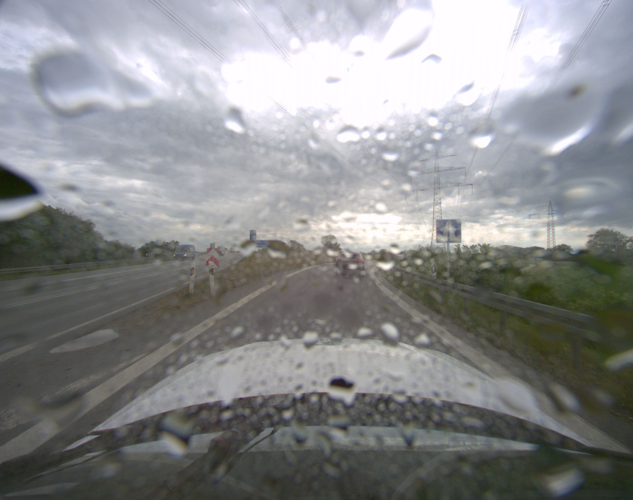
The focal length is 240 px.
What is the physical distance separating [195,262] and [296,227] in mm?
14384

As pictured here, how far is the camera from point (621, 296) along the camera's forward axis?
6718 millimetres

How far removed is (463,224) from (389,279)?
555 cm

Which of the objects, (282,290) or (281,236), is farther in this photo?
(281,236)

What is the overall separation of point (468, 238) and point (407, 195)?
2.59 metres

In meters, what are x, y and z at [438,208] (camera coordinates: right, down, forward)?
(4.30, -1.44, 8.68)

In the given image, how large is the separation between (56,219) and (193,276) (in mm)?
36568

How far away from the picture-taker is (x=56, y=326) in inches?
183

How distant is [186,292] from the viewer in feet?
27.6

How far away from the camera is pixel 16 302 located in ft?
24.6

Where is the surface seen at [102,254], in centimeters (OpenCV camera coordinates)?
(-4128, 105, 4477)

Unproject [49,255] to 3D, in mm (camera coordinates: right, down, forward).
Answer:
(-35464, 887, 31006)

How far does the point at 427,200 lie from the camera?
797 cm

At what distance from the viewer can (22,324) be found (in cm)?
498

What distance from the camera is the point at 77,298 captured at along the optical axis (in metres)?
7.78

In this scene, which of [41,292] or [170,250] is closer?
[170,250]

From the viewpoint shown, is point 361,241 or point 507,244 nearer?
point 507,244

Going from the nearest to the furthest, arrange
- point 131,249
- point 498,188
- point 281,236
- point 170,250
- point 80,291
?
point 498,188
point 170,250
point 80,291
point 281,236
point 131,249

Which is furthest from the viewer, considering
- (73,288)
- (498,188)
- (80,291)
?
(73,288)

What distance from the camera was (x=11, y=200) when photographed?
2631cm

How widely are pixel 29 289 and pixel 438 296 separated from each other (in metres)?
17.2

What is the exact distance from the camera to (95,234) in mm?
46564

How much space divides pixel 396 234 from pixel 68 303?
10.7 metres
